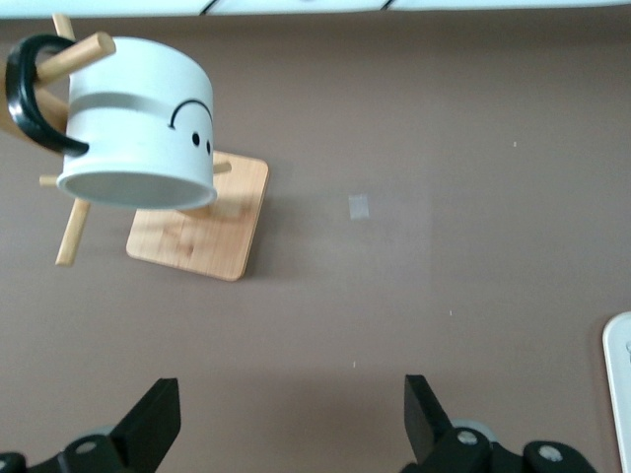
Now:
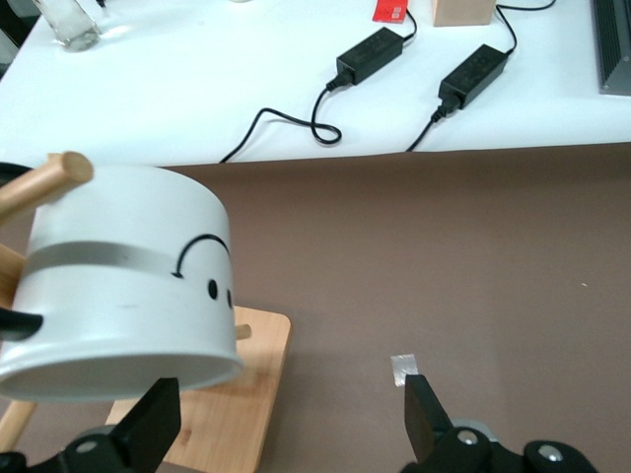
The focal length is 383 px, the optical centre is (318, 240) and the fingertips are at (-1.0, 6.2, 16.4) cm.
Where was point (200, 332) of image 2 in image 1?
[188, 166]
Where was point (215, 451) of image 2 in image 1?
[212, 261]
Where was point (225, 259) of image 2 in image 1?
[206, 118]
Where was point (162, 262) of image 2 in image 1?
[161, 116]
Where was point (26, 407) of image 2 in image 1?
[84, 205]
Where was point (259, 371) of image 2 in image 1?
[243, 205]
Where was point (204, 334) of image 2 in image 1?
[190, 168]
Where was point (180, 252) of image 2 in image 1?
[173, 111]
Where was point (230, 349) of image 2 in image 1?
[209, 181]
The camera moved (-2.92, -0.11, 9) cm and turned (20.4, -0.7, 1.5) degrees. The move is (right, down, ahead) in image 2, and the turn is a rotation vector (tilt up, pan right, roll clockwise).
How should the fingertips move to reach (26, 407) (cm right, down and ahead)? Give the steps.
Match in image 1: (84, 205)
Lens distortion: small
With the camera's turn undone = (84, 205) rotated by (-20.4, 0.7, -1.5) degrees = (83, 350)
Parallax in x = 83 − 26 = 57 px
Pixels from centre = 83 − 318 = -235 px
Depth = (focal length × move right − pixels from centre × move ahead) ÷ parallax = (383 × (-2.92) − (-235) × 9) ÷ 57 = (-1118.36 − (-2115)) ÷ 57 = 996.64 ÷ 57 = 17.5 cm
Right of the camera ≈ -13.5 cm
Down from the camera ≈ 7.7 cm
From the fingertips = (right, down, depth) − fingertips = (-13.5, 7.7, 17.5) − (-1.0, 6.2, 16.4) = (-12.5, 1.5, 1.1) cm
Between the fingers? no
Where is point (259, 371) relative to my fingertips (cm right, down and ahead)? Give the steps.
Match in image 1: (243, 205)
Lens distortion: small
With the camera's turn undone = (243, 205) rotated by (-20.4, 0.7, -1.5) degrees = (246, 346)
Parallax in y = 346 − 371 = -25 px
Pixels from centre = 346 − 240 = 106 px
Depth = (focal length × move down − pixels from centre × move ahead) ÷ parallax = (383 × (-0.11) − 106 × 9) ÷ (-25) = (-42.13 − 954) ÷ (-25) = -996.13 ÷ (-25) = 39.8 cm
Right of the camera = (x − centre x) × depth ÷ focal length = (259 − 318) × 39.8 ÷ 383 = -6.1 cm
Down from the camera = (y − centre y) × depth ÷ focal length = (371 − 240) × 39.8 ÷ 383 = 13.6 cm
From the fingertips = (right, down, depth) − fingertips = (-6.1, 13.6, 39.8) − (-1.0, 6.2, 16.4) = (-5.1, 7.4, 23.4) cm
Between the fingers? no
